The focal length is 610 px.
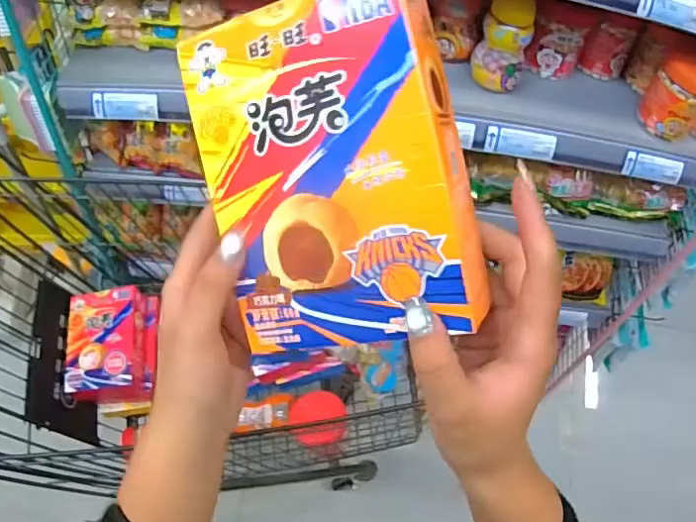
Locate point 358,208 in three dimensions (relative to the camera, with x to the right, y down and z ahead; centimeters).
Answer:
(0.5, -2.2, 26.0)

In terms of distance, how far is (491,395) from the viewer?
260 millimetres

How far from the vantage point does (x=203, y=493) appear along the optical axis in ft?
1.06

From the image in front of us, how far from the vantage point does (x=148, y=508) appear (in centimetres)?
30.3

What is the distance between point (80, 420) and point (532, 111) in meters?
0.80

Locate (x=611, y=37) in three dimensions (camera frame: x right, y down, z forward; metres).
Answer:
(0.365, -0.315, 0.757)

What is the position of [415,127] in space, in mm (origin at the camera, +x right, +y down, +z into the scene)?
(27, -54, 241)

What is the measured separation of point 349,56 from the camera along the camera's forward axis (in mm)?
245

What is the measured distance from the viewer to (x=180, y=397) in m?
0.29

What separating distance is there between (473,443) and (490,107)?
58.0 centimetres

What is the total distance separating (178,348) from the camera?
0.28m

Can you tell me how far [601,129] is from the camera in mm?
765

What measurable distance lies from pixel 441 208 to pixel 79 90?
675mm

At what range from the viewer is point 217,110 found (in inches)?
10.84

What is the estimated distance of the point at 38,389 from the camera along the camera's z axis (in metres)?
0.79
